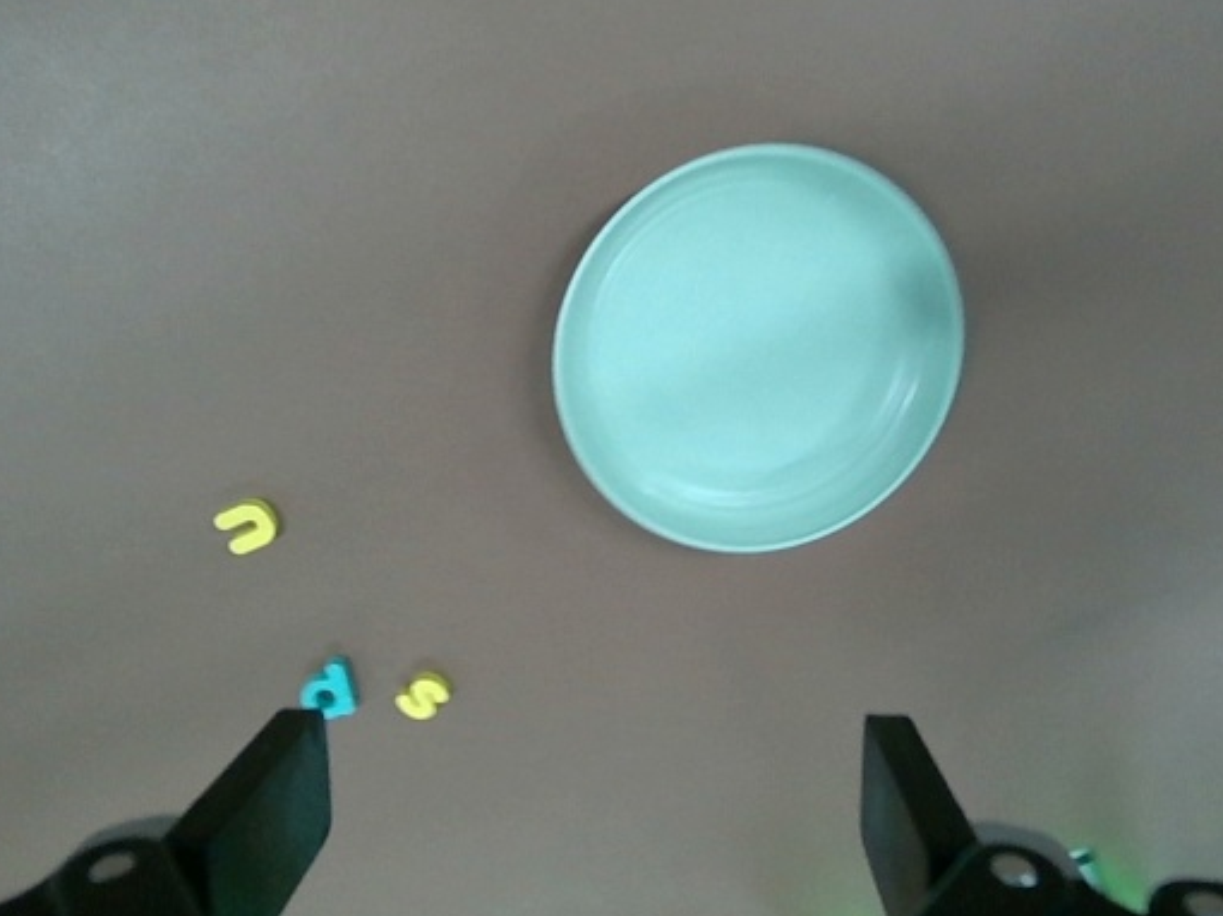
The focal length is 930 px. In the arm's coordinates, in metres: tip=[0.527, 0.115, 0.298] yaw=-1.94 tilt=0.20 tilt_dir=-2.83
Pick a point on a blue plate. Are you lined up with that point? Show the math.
Blue plate: at (758, 341)
Going straight down, the gripper lands at: (558, 370)
Gap right in the image ≈ 0.099 m
Gap up in the image ≈ 0.005 m
Image right, in the arm's axes = (cos(yaw), sin(yaw)) = (cos(-1.94), sin(-1.94)) = (-0.361, -0.933)
Image up, in the arm's axes = (-sin(yaw), cos(yaw)) = (0.933, -0.361)
Move = gap right × image right + gap up × image up = 0.099 × (-0.361, -0.933) + 0.005 × (0.933, -0.361) = (-0.031, -0.094) m
New position = tip + move = (0.527, 0.115) + (-0.031, -0.094) = (0.496, 0.021) m
Distance to move = √((-0.031)² + (-0.094)²) = 0.099 m
Lined up (within 0.02 m)? 0.099 ≥ 0.02, so no
